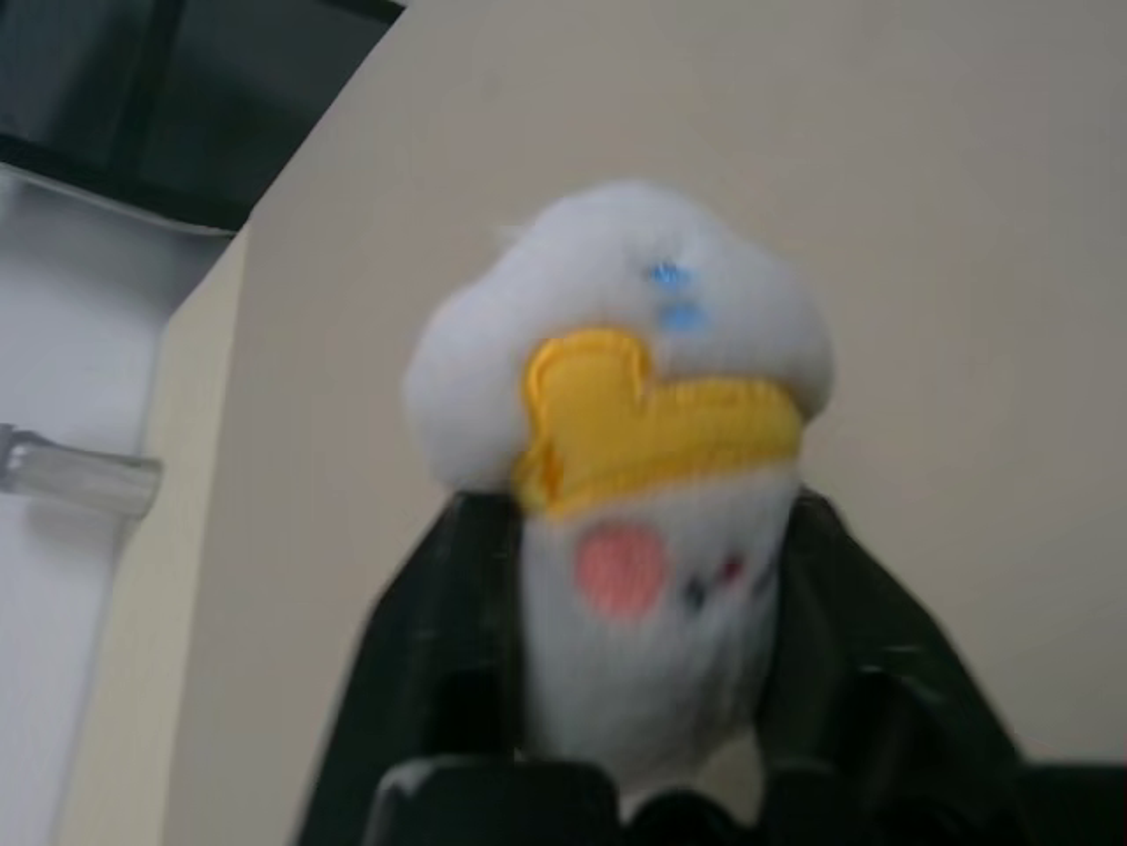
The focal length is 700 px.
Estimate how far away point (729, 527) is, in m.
0.07
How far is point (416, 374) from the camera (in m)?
0.08
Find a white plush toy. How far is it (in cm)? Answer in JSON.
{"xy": [626, 443], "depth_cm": 6.9}
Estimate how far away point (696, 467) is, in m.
0.07
